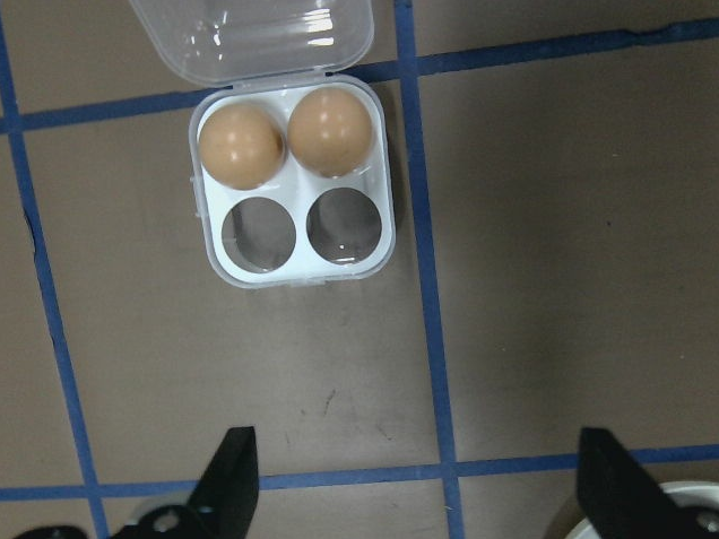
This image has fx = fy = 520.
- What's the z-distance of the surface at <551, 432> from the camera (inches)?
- 12.3 inches
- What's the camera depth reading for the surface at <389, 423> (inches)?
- 12.7 inches
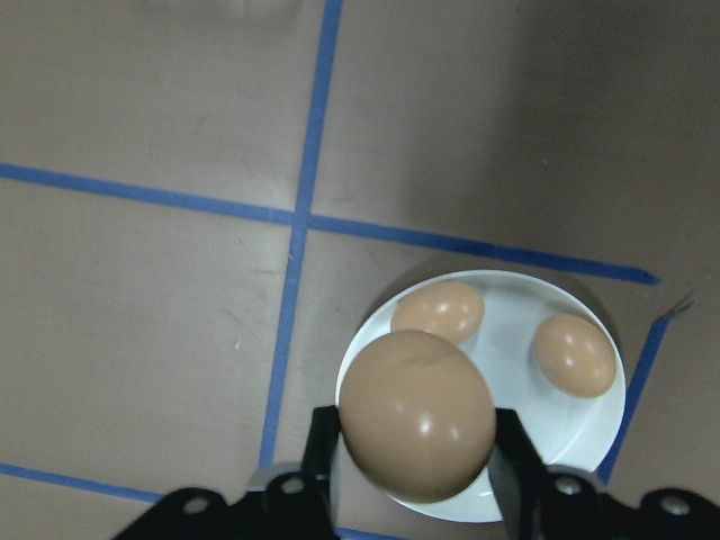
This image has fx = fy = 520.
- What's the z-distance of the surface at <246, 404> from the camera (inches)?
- 14.5 inches
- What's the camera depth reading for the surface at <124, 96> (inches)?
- 12.5 inches
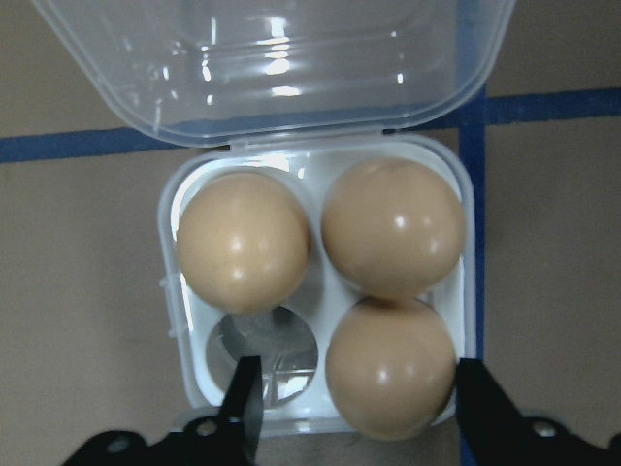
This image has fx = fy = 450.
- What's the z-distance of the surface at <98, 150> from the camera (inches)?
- 7.1 inches
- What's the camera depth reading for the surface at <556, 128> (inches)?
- 6.8 inches
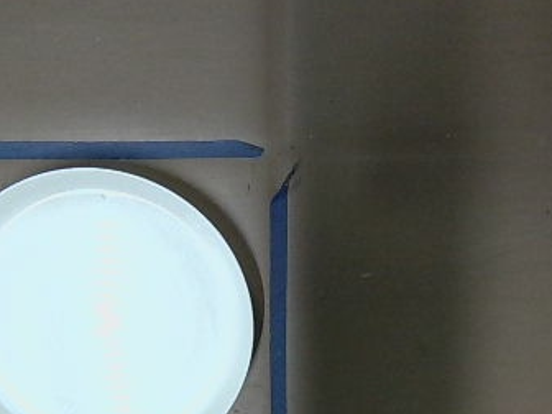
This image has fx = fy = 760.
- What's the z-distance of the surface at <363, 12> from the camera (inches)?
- 16.5 inches
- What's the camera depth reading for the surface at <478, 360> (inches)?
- 17.6 inches
